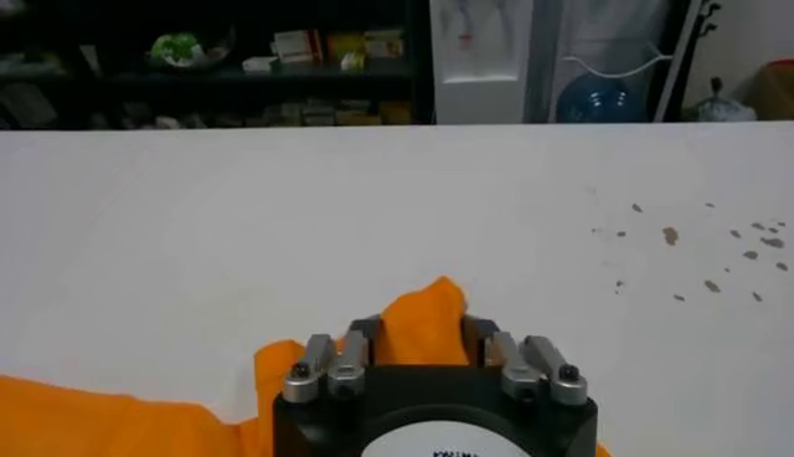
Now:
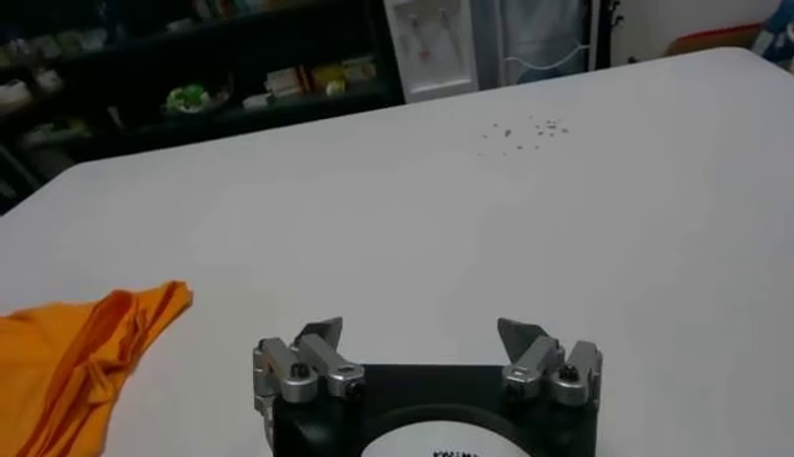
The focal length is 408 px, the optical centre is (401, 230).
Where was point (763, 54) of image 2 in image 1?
out of view
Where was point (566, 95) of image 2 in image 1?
[772, 165]
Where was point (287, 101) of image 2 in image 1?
[294, 69]
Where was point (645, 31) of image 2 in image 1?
[736, 47]
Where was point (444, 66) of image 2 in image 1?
[489, 56]
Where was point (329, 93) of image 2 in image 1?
[344, 68]
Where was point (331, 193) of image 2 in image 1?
[295, 317]
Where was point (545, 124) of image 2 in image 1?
[752, 234]
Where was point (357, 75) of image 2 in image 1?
[381, 51]
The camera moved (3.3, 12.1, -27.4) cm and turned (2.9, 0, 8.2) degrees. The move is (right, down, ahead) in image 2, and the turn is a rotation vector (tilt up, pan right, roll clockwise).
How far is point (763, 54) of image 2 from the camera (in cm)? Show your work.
Same point in image 1: out of view, so can't triangulate
Estimated depth ≈ 152.8 cm
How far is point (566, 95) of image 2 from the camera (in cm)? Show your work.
Same point in image 1: (772, 165)
Lens distortion: small
With the camera's turn undone = (772, 165) rotated by (-2.9, 0, -8.2) degrees = (757, 134)
Shift in x = 757 − 566 = 191 px
Pixels from centre = 757 − 401 = 356 px
Depth = (focal length × move right − pixels from centre × move ahead) / shift = (408 × 3.3 − 356 × (-27.4)) / 191 = (1346.4 − (-9754.4)) / 191 = 11100.8 / 191 = 58.1 cm
